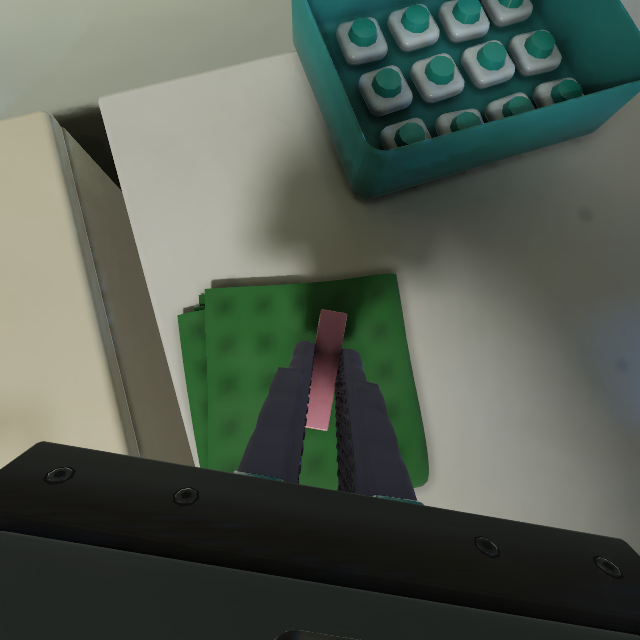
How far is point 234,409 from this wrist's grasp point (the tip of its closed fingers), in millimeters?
79

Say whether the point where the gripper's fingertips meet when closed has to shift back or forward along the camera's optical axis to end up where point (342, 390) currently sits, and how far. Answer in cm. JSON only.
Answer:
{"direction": "back", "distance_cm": 4.6}

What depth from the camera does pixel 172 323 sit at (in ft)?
0.854

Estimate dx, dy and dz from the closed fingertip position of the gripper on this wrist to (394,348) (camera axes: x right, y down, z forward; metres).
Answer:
(0.051, -0.005, 0.044)

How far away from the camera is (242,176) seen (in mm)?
288

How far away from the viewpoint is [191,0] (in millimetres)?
307

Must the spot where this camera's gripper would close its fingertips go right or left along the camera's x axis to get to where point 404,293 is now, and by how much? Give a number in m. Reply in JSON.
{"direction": "right", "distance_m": 0.064}

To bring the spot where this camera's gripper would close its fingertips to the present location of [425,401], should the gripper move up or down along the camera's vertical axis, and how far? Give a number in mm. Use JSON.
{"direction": "down", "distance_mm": 35}

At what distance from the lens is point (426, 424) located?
255 millimetres

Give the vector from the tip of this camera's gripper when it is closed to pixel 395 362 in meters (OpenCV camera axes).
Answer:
(0.052, 0.005, 0.042)

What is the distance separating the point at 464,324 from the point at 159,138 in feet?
0.972

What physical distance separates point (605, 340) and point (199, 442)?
321 millimetres

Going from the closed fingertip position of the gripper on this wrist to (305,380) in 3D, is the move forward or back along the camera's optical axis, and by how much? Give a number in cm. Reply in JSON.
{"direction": "back", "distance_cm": 5.6}

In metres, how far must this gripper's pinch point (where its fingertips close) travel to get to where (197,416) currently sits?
0.103

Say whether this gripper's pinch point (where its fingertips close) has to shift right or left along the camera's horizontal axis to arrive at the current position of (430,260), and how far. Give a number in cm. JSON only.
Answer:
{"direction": "right", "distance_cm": 8.7}

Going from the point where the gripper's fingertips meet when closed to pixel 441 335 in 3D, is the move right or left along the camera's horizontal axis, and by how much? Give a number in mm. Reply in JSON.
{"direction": "right", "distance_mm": 92}

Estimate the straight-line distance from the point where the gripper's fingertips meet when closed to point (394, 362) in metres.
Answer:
0.066

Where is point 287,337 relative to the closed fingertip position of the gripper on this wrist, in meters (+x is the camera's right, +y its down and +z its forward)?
(-0.027, -0.014, 0.044)

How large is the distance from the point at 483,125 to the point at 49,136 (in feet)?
1.127

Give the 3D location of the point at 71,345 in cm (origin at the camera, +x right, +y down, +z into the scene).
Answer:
(-18.3, 1.9, 25.3)
